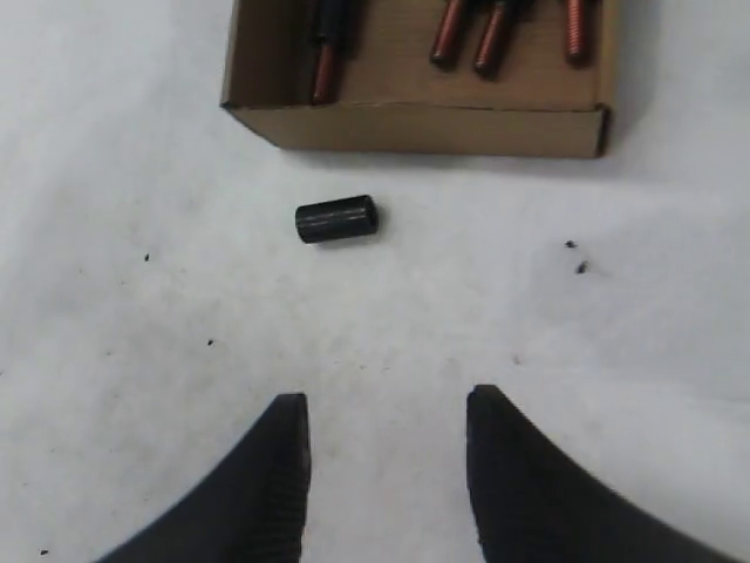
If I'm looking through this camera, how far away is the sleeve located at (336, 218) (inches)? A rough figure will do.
10in.
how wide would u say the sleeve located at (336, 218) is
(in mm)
17mm.
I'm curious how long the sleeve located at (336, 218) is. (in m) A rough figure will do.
0.04m.
